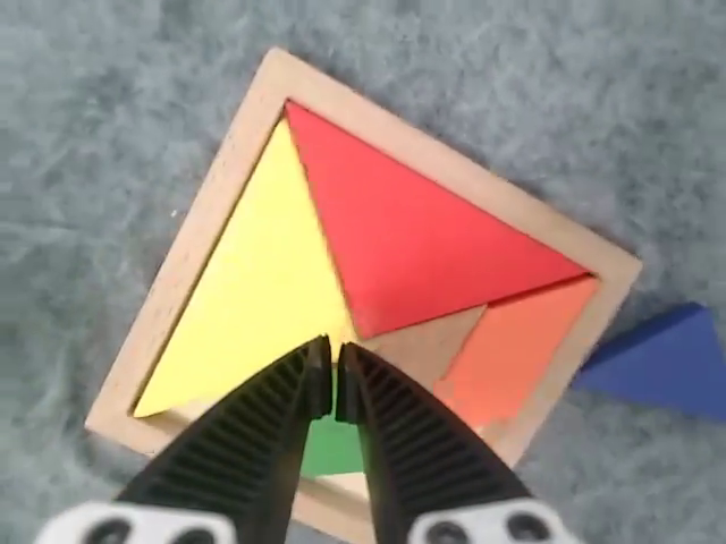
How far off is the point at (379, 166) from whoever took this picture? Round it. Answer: About 15 cm
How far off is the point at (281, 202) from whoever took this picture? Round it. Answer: About 15 cm
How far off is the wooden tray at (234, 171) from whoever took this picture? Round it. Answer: About 14 cm
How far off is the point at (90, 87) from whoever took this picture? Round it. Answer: About 14 cm
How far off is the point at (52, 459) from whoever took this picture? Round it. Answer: About 16 cm
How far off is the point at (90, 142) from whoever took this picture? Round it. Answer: About 15 cm
